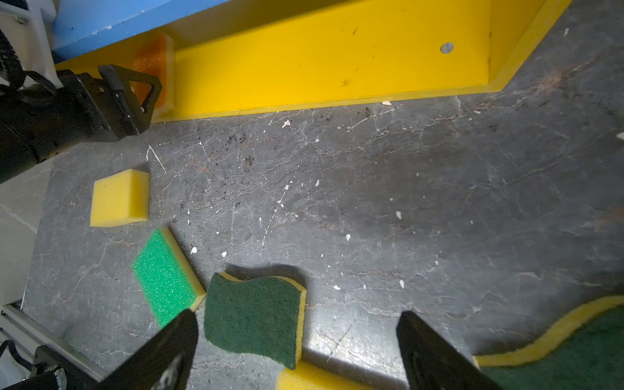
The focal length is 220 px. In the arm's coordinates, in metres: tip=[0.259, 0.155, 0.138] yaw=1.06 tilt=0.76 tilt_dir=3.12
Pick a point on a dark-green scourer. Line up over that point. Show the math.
Dark-green scourer: pixel (253, 321)
Where the gripper would land: (350, 275)
Offset right in the image ~ -0.093 m
Offset up in the image ~ -0.043 m
Image right, in the arm's axes = (cos(yaw), sin(yaw)) = (cos(1.06), sin(1.06)) = (0.489, 0.872)
Image up, in the arm's axes = (-sin(yaw), cos(yaw)) = (-0.872, 0.489)
Move = offset right * image right + offset up * image up = -0.093 * (0.489, 0.872) + (-0.043) * (-0.872, 0.489) = (-0.008, -0.102) m
Goal = tip + move = (0.259, 0.155) + (-0.008, -0.102) = (0.251, 0.053) m
Distance to move = sqrt((-0.008)**2 + (-0.102)**2) = 0.102 m
Lined up already (within 0.02 m)? 0.102 >= 0.02, so no
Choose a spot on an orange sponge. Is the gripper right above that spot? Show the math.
Orange sponge: pixel (152, 61)
Where the gripper would land: (350, 275)
Offset right in the image ~ -0.279 m
Offset up in the image ~ 0.285 m
Image right, in the arm's axes = (cos(yaw), sin(yaw)) = (cos(1.06), sin(1.06)) = (0.489, 0.872)
Image up, in the arm's axes = (-sin(yaw), cos(yaw)) = (-0.872, 0.489)
Move = offset right * image right + offset up * image up = -0.279 * (0.489, 0.872) + 0.285 * (-0.872, 0.489) = (-0.385, -0.104) m
Goal = tip + move = (0.259, 0.155) + (-0.385, -0.104) = (-0.126, 0.051) m
Distance to move = sqrt((-0.385)**2 + (-0.104)**2) = 0.399 m
Lined up (within 0.02 m)? 0.399 >= 0.02, so no
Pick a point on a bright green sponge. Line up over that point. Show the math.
Bright green sponge: pixel (165, 273)
Where the gripper would land: (350, 275)
Offset right in the image ~ -0.232 m
Offset up in the image ~ -0.007 m
Image right, in the arm's axes = (cos(yaw), sin(yaw)) = (cos(1.06), sin(1.06)) = (0.489, 0.872)
Image up, in the arm's axes = (-sin(yaw), cos(yaw)) = (-0.872, 0.489)
Move = offset right * image right + offset up * image up = -0.232 * (0.489, 0.872) + (-0.007) * (-0.872, 0.489) = (-0.107, -0.206) m
Goal = tip + move = (0.259, 0.155) + (-0.107, -0.206) = (0.152, -0.051) m
Distance to move = sqrt((-0.107)**2 + (-0.206)**2) = 0.232 m
Lined up already (within 0.02 m)? 0.232 >= 0.02, so no
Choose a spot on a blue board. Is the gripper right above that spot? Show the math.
Blue board: pixel (118, 20)
Where the gripper would land: (350, 275)
Offset right in the image ~ -0.138 m
Offset up in the image ~ 0.185 m
Image right, in the arm's axes = (cos(yaw), sin(yaw)) = (cos(1.06), sin(1.06)) = (0.489, 0.872)
Image up, in the arm's axes = (-sin(yaw), cos(yaw)) = (-0.872, 0.489)
Move = offset right * image right + offset up * image up = -0.138 * (0.489, 0.872) + 0.185 * (-0.872, 0.489) = (-0.229, -0.030) m
Goal = tip + move = (0.259, 0.155) + (-0.229, -0.030) = (0.030, 0.125) m
Distance to move = sqrt((-0.229)**2 + (-0.030)**2) = 0.231 m
Lined up (within 0.02 m)? 0.231 >= 0.02, so no
